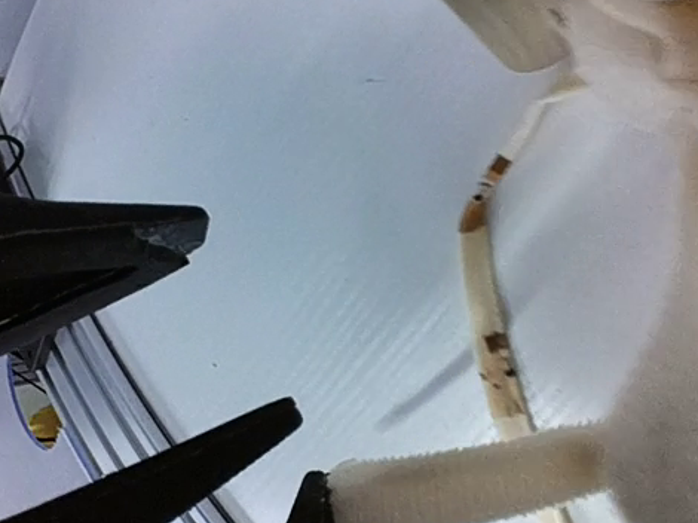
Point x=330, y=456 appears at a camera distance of 21cm.
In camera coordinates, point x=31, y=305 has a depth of 10cm.
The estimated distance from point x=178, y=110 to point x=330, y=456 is 18cm.
